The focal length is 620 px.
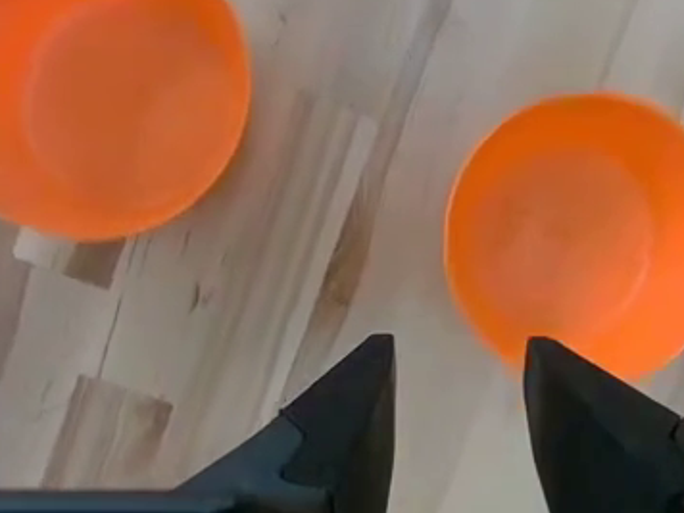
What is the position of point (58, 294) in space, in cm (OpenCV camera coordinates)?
(-12.5, 1.7, 29.4)

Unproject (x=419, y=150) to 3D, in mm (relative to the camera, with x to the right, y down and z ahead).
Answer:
(37, -49, 288)

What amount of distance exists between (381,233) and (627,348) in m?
0.123

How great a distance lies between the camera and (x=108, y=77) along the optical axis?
28.6cm

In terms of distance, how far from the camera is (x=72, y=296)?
0.965ft

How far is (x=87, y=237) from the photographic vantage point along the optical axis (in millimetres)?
242

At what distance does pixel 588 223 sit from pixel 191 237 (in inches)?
7.30

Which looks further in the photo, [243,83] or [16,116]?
[16,116]

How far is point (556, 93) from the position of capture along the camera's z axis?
285mm

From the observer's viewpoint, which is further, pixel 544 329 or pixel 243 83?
pixel 544 329

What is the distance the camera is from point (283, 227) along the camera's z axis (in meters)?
0.291

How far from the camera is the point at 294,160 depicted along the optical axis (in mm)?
289

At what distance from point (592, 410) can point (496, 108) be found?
23.4 centimetres

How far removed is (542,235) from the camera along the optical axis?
0.287 m

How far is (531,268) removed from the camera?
287 millimetres

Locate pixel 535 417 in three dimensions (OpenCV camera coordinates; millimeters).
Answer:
(30, 25, 94)

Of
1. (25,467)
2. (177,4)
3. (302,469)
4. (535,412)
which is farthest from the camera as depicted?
(25,467)

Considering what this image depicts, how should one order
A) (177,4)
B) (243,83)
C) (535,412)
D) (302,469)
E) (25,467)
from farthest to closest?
1. (25,467)
2. (177,4)
3. (243,83)
4. (535,412)
5. (302,469)

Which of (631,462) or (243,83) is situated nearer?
(631,462)

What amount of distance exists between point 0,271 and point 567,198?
260 millimetres

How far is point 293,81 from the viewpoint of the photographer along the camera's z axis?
288mm

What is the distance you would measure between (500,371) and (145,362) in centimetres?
16.6

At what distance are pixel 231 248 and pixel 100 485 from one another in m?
0.125
